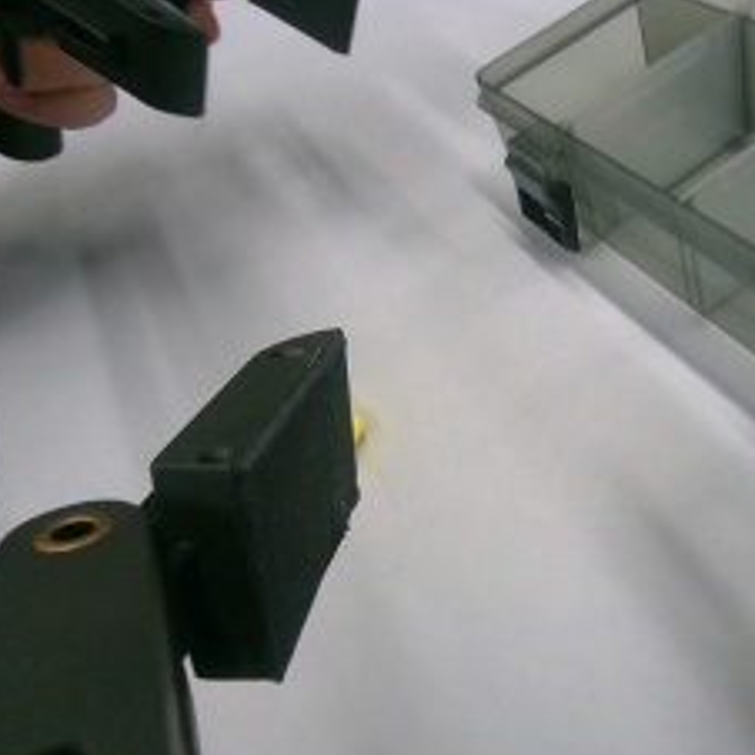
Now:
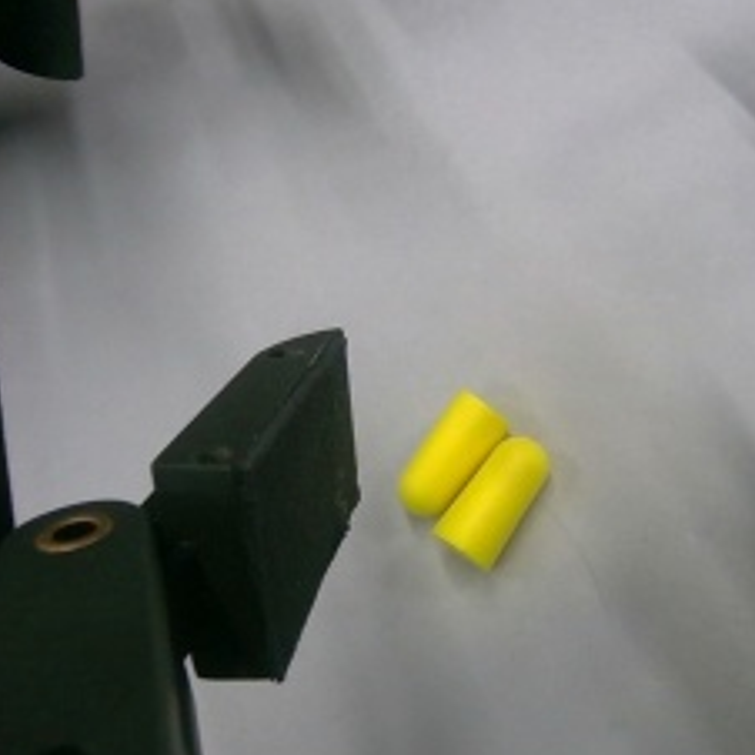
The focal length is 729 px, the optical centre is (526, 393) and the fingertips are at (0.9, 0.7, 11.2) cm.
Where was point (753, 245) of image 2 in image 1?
[496, 285]
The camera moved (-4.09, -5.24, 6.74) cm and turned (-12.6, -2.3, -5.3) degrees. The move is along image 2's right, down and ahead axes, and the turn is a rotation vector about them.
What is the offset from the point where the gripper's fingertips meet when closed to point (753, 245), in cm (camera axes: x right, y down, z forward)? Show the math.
In image 1: (496, 285)
Lens distortion: small
Corrected for the turn = (496, 285) rotated by (12.6, 2.3, 5.3) degrees = (543, 112)
Parallax in x = 543 − 753 = -210 px
Pixels from centre = 543 − 526 = 17 px
Depth = (focal length × move right − pixels from centre × move ahead) / parallax = (729 × (-4.09) − 17 × 6.74) / (-210) = (-2981.61 − 114.58) / (-210) = -3096.19 / (-210) = 14.7 cm
Right of the camera = (x − centre x) × depth / focal length = (753 − 526) × 14.7 / 729 = 4.6 cm
Down from the camera = (y − centre y) × depth / focal length = (245 − 393) × 14.7 / 729 = -3.0 cm
Offset = (right, down, depth) − fingertips = (4.6, -3.0, 14.7) − (0.9, 0.7, 11.2) = (3.7, -3.7, 3.5) cm
Is that point where the fingertips would close? no
